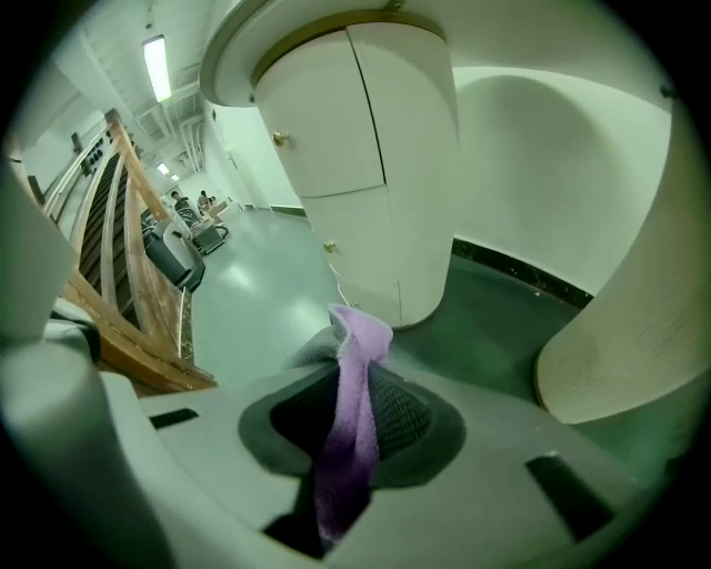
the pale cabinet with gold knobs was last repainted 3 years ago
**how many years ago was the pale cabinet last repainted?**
it was last repainted 3 years ago.

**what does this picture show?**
a gripper with a purple cloth in an indoor hallway, facing a pale rounded cabinet with a wooden-railed staircase off to the left.

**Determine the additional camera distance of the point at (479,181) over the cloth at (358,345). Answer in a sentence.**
Along the optical axis, the point at (479,181) is offset behind the cloth at (358,345) by 14.1 inches.

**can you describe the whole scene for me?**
it's a fisheye view of an indoor space with a shiny greenish floor, and a purple fuzzy cloth is in the gripper at the front. a pale curved cabinet with small gold knobs stands ahead, with a wood-trimmed staircase on the left. further back there are some people and chairs under bright ceiling lights.

